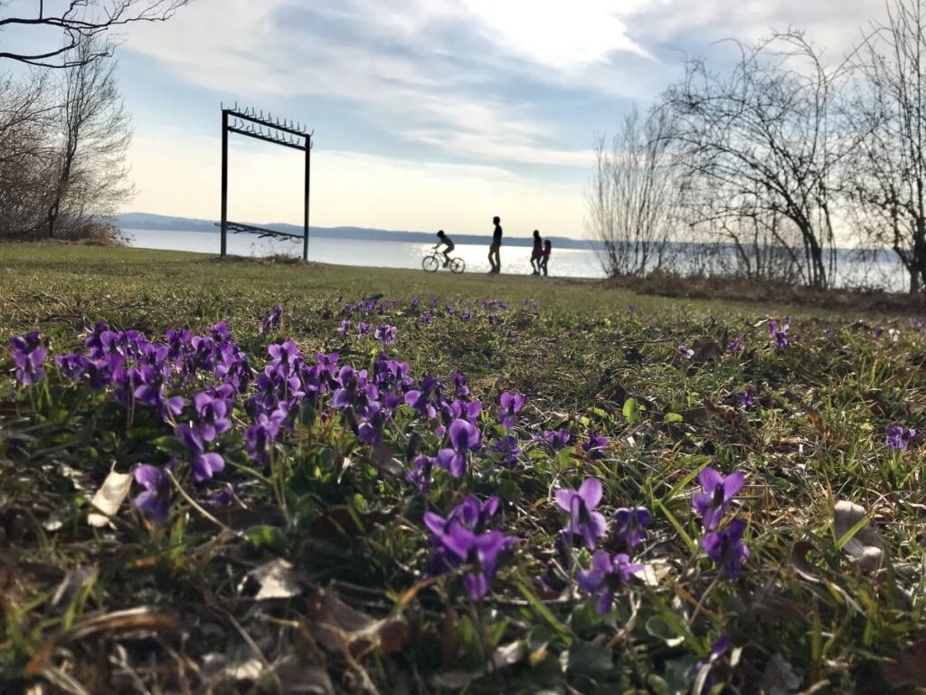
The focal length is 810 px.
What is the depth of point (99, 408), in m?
0.321
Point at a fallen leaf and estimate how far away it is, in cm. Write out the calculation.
Pixel: (353, 627)
Edge pixels: (307, 612), (405, 645)
Size in the image = sqrt((405 - 307)^2 + (645 - 612)^2) = 103 px
True size: about 3.6 cm
Depth = focal length * true size / size in the image = 810 * 3.6 / 103 = 28.3 cm
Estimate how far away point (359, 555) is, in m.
0.297
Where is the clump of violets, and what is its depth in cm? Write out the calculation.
Pixel: (468, 543)
Edge pixels: (461, 502), (479, 597)
Size in the image = sqrt((479 - 461)^2 + (597 - 502)^2) = 97 px
True size: about 3.4 cm
Depth = focal length * true size / size in the image = 810 * 3.4 / 97 = 28.4 cm
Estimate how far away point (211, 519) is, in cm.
29.7
